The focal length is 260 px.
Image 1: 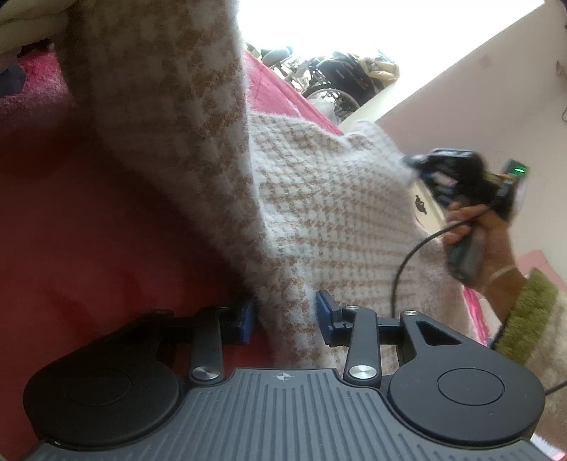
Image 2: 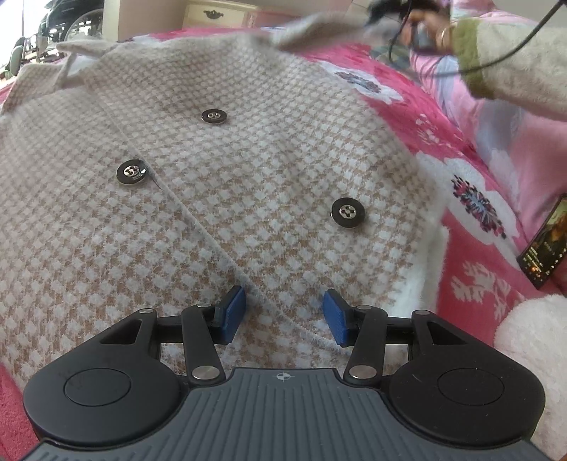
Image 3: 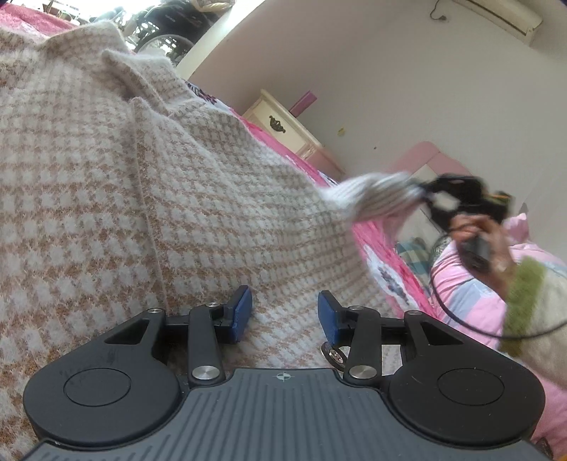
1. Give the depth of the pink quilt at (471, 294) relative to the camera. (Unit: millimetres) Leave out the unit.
629
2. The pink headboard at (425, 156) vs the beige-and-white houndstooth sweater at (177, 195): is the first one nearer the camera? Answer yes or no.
no
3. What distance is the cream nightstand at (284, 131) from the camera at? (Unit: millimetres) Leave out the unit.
1229
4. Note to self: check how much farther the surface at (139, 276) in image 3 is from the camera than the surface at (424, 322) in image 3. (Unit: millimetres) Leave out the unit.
23
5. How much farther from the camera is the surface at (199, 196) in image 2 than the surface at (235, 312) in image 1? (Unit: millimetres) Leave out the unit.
75
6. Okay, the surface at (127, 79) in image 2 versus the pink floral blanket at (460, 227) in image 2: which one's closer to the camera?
surface at (127, 79) in image 2
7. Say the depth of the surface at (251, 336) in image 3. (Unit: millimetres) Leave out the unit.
130
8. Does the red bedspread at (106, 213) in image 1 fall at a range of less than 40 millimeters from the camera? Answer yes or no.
no
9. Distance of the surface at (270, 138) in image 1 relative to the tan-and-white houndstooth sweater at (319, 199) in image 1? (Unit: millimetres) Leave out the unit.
61
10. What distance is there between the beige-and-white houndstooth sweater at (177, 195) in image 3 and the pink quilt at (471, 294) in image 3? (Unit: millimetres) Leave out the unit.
816
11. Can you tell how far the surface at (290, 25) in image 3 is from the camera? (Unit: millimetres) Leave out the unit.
1171
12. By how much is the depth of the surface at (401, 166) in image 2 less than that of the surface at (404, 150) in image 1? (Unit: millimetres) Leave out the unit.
1284
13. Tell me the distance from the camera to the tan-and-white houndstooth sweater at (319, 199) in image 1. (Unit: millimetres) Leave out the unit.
180
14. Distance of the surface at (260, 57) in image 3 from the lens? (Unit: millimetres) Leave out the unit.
1259
